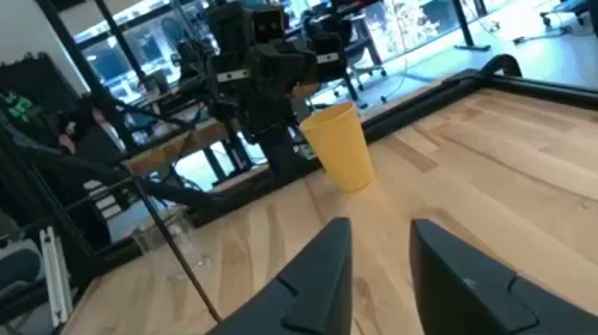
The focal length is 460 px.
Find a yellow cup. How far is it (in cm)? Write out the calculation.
Pixel: (332, 127)
Opposite edges: (323, 109), (361, 186)
Apparent size = sqrt((361 - 323)^2 + (186 - 109)^2) = 86 px
Real size: about 12.5 cm
Distance from the camera = focal length * real size / apparent size = 460 * 12.5 / 86 = 66.9 cm
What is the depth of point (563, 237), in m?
0.38
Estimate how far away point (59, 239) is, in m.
0.70
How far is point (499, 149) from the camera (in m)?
0.57
